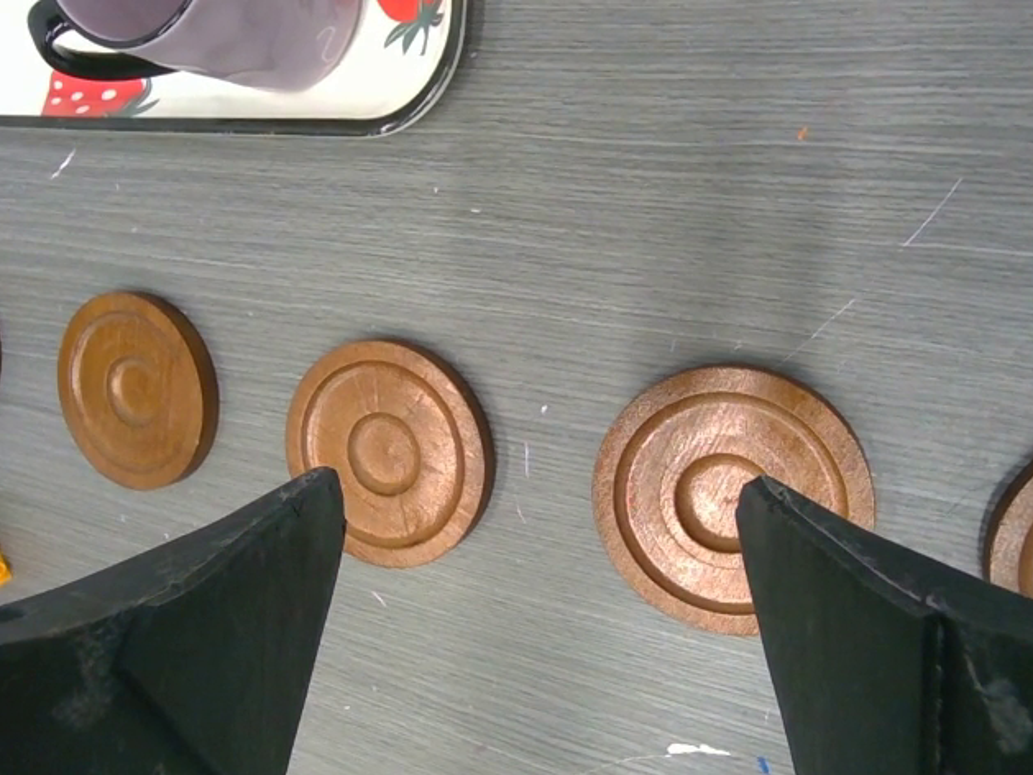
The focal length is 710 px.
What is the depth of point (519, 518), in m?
0.33
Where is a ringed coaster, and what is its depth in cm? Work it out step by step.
Location: (138, 385)
Edge pixels: (137, 293), (137, 488)
Size in the image = 488 - 293 = 195 px
True size ≈ 10.9 cm
Distance from the camera = focal length · true size / size in the image = 710 · 10.9 / 195 = 39.7 cm
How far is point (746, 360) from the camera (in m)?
0.28
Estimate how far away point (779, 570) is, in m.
0.12
